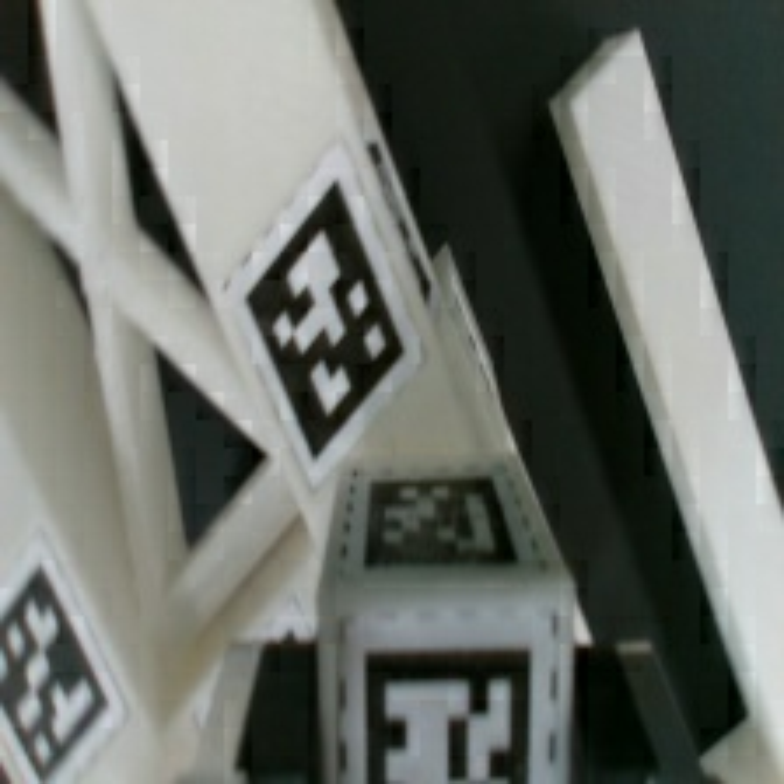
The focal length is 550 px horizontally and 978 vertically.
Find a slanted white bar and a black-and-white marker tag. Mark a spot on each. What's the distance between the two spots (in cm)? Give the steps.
Slanted white bar: pixel (610, 124), depth ≈ 15.3 cm
Black-and-white marker tag: pixel (323, 323), depth ≈ 9.5 cm
Gap in the image plane ≈ 7.9 cm
Depth gap = 15.3 - 9.5 = 5.8 cm
Straight-line distance = √(gap in the image plane² + depth gap²) = √(7.9² + 5.8²) = 9.8 cm
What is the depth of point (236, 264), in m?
0.094
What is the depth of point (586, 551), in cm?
20.4
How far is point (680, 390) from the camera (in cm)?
16.3
